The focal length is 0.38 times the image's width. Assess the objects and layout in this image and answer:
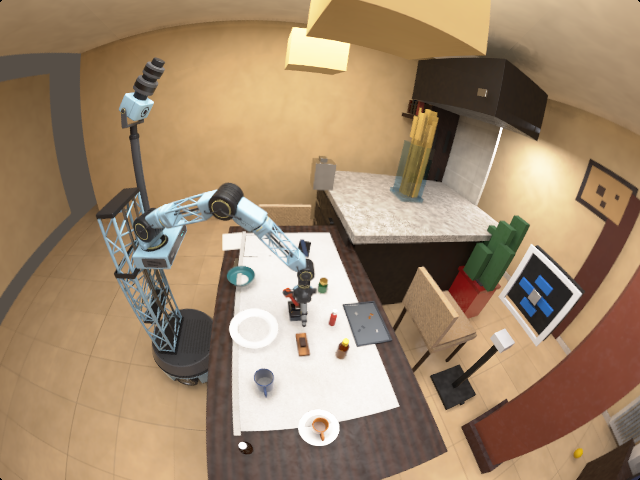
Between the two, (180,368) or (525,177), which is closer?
(180,368)

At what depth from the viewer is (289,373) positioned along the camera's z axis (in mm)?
982

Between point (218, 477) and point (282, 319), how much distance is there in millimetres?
872

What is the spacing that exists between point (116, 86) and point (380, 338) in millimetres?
4093

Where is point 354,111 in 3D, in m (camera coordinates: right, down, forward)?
(0.469, -1.747, 2.925)

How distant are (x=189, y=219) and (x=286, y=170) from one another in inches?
66.20

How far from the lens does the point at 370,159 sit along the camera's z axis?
3379 mm

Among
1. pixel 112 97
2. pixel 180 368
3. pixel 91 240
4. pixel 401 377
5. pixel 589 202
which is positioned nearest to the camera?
pixel 401 377

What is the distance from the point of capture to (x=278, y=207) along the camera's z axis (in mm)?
2210

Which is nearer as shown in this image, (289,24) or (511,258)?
(511,258)

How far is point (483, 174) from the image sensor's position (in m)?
2.52

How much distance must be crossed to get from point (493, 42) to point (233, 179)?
355.2 cm

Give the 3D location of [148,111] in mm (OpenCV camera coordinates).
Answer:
(-855, -641, 862)

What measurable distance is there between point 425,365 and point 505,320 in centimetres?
148.0

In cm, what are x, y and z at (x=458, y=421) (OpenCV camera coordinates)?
(113.0, 148.1, 133.1)

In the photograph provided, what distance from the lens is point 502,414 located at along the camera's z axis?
3.235 feet

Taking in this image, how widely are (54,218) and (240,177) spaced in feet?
13.07

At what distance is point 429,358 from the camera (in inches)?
74.05

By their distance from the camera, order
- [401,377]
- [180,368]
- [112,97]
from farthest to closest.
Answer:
[112,97]
[180,368]
[401,377]

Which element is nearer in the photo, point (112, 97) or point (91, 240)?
point (112, 97)

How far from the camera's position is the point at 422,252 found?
208.0 cm

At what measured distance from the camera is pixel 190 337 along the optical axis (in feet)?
4.87

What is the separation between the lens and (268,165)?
3146 millimetres
